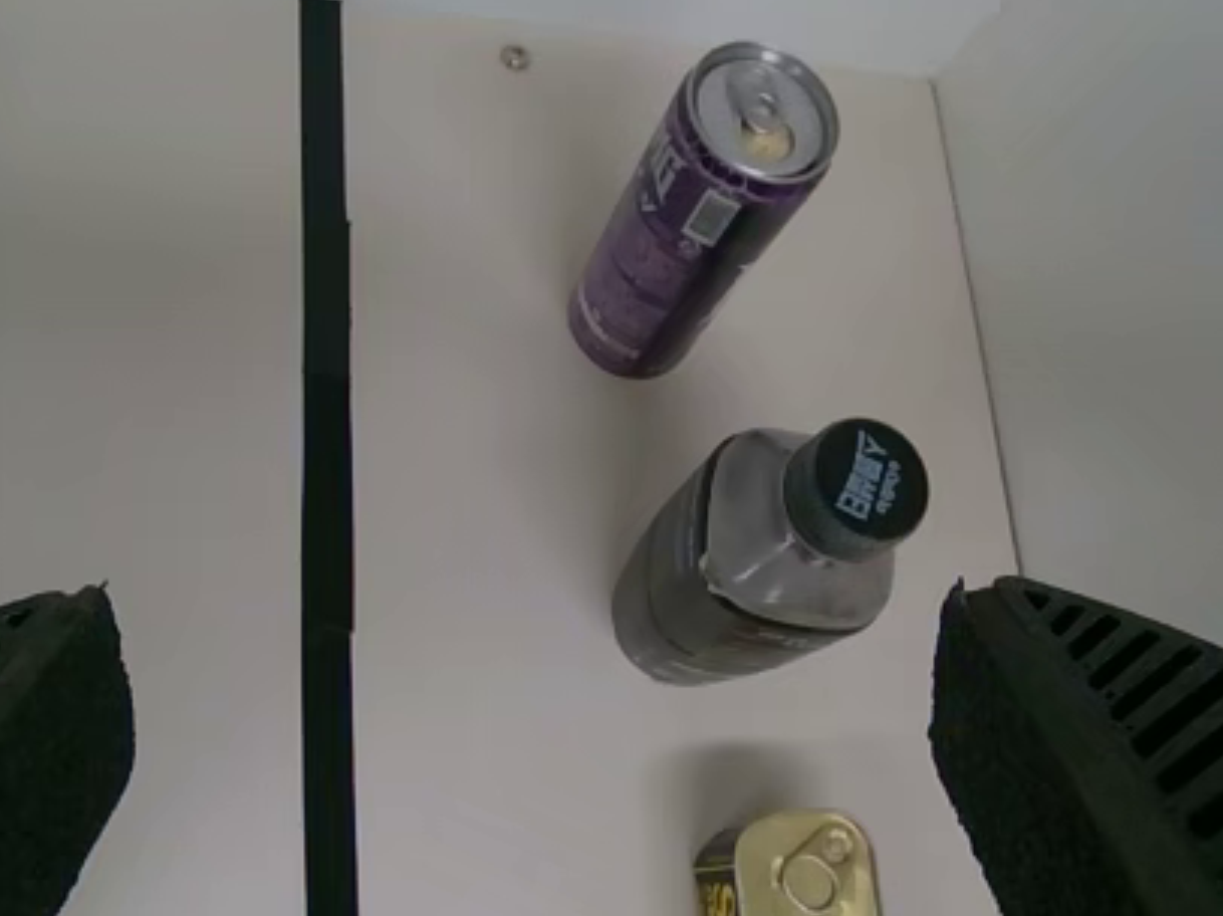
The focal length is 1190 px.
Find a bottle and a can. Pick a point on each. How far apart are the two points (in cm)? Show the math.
Bottle: pixel (766, 558), depth ≈ 36.3 cm
Can: pixel (739, 152), depth ≈ 38.4 cm
Gap across the image ≈ 13.2 cm
Depth gap = 38.4 - 36.3 = 2.1 cm
Straight-line distance = √(gap across the image² + depth gap²) = √(13.2² + 2.1²) = 13.4 cm
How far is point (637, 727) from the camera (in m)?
0.47
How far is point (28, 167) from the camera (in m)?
0.47
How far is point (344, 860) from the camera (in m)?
0.43
